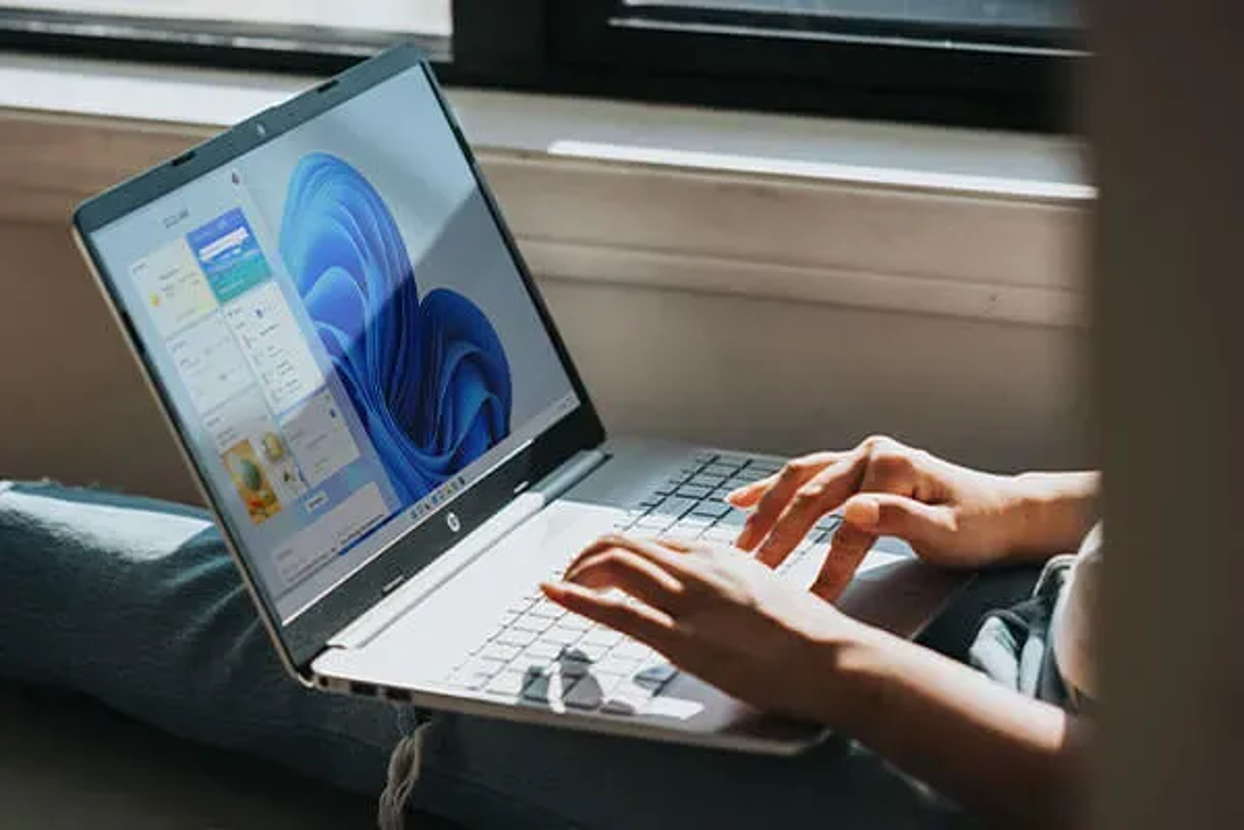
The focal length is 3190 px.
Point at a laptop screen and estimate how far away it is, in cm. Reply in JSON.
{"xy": [336, 335], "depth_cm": 142.1}
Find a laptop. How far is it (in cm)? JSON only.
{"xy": [415, 420], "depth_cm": 145.6}
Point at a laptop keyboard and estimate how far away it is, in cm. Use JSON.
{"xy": [602, 652], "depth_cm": 135.1}
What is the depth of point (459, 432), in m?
1.475
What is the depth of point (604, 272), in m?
1.627
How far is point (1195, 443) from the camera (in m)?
0.817
